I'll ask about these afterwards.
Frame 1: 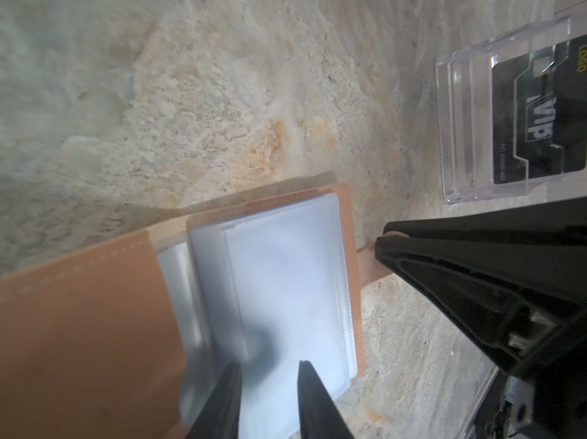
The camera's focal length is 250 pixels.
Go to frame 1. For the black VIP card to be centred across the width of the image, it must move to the left.
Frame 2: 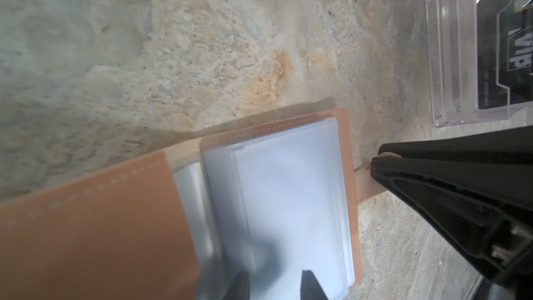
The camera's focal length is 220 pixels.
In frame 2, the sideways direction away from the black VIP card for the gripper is left.
